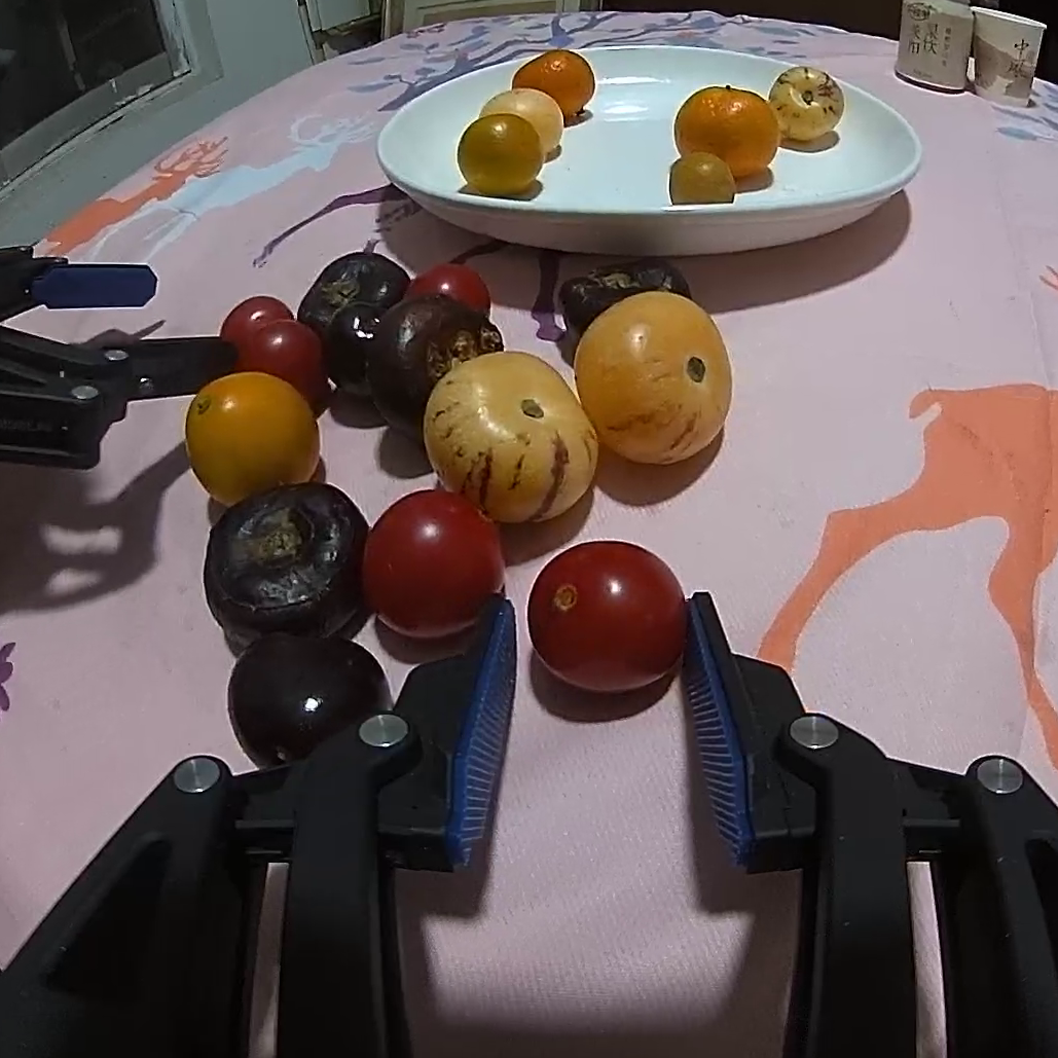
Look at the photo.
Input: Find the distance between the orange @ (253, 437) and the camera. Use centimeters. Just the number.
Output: 14.0
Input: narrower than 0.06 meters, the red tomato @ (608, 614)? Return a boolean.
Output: True
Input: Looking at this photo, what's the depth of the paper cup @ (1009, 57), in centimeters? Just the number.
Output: 37.5
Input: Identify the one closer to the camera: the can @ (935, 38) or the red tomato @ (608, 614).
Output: red tomato
